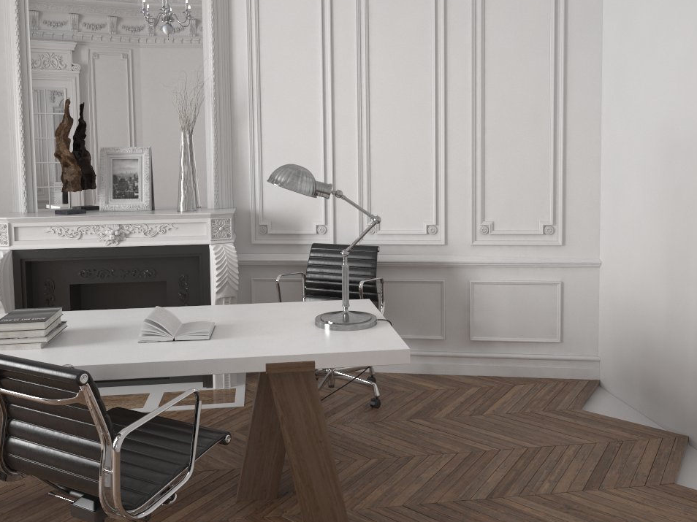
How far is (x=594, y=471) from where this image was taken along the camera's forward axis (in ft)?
10.2

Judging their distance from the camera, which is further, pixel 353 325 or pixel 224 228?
pixel 224 228

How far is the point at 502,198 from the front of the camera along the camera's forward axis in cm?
427

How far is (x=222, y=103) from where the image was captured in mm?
4366

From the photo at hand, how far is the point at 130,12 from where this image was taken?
13.8ft

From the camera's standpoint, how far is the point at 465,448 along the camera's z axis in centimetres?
335

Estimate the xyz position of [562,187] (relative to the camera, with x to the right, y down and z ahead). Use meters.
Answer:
(1.39, -0.48, 4.19)

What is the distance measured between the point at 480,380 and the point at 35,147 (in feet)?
11.0

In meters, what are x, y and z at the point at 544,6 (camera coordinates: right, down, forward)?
(1.26, -1.64, 4.04)

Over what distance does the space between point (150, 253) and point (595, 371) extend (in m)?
2.98

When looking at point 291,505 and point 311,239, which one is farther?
point 311,239

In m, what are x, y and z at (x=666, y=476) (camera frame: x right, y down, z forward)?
(1.45, 0.98, 3.05)

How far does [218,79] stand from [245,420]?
2242 millimetres

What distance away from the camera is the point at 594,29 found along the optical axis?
402 cm

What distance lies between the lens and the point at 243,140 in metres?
4.44

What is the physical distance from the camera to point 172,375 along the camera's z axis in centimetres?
235

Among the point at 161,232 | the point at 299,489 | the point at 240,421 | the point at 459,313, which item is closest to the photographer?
the point at 299,489

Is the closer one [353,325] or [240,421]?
[353,325]

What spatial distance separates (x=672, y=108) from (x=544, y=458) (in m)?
1.94

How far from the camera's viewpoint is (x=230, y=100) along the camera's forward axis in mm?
4412

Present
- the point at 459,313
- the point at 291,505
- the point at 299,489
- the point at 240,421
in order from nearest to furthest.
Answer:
the point at 299,489, the point at 291,505, the point at 240,421, the point at 459,313

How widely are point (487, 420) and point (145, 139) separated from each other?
283 centimetres

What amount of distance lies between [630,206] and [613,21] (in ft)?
3.79
